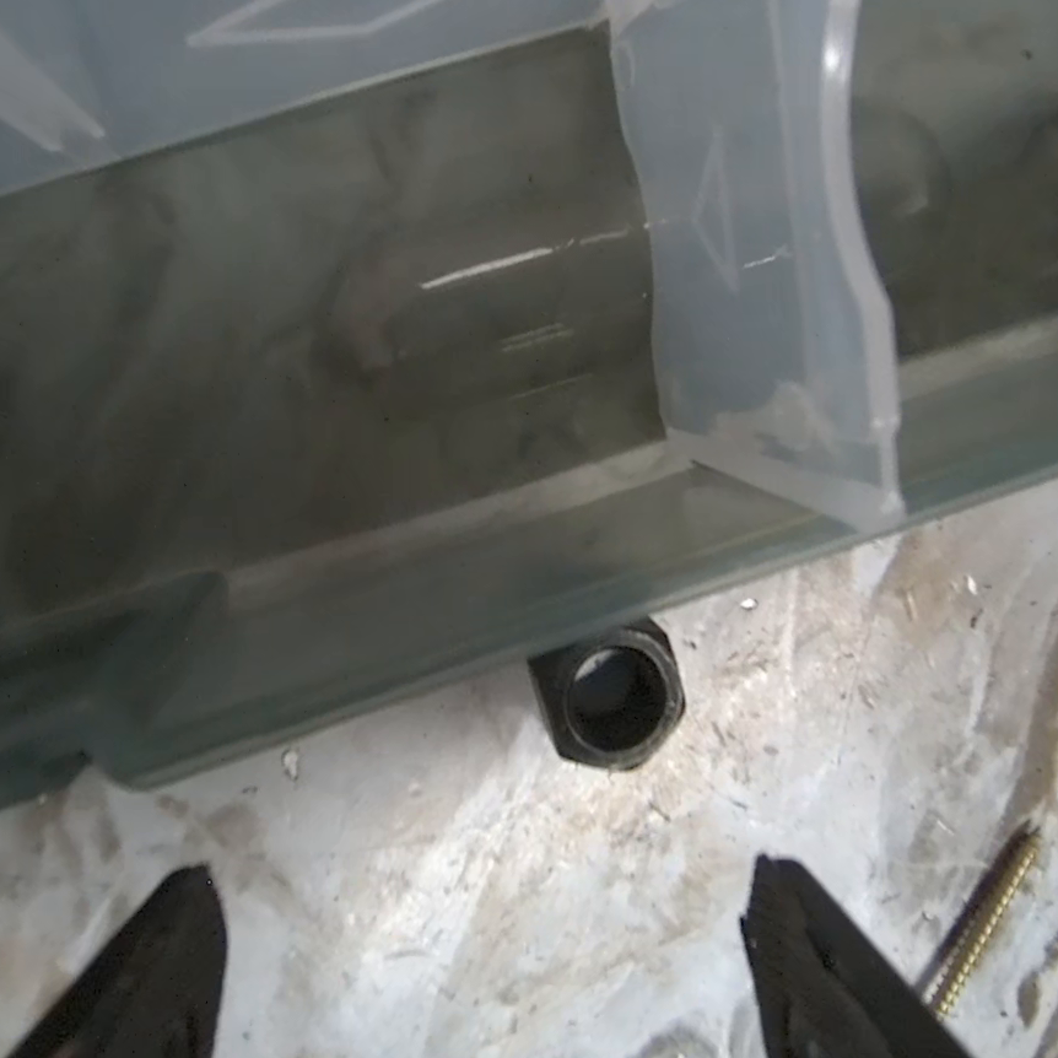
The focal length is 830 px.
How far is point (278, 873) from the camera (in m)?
0.130
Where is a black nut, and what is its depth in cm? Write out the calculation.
Location: (609, 689)
Edges: (546, 725), (680, 679)
Size in pixels = sqrt((680 - 546)**2 + (725 - 679)**2) = 142 px
True size ~ 2.1 cm
Distance = focal length * true size / size in pixels = 830 * 2.1 / 142 = 12.3 cm
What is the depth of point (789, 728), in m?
0.140
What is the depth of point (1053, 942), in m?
0.152
